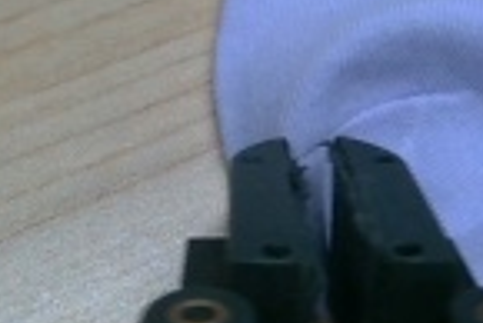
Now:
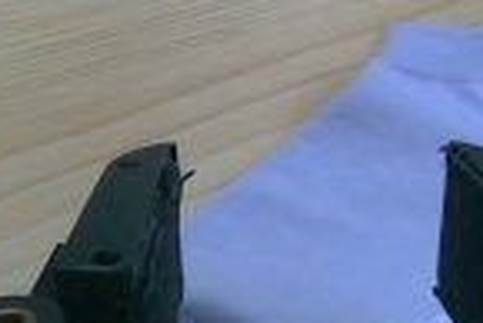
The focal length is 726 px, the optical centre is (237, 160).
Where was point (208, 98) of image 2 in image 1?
out of view
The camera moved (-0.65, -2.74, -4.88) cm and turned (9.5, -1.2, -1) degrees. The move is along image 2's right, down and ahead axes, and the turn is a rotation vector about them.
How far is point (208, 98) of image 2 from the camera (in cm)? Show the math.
In image 1: out of view, so can't triangulate
Estimated depth ~ 20.2 cm
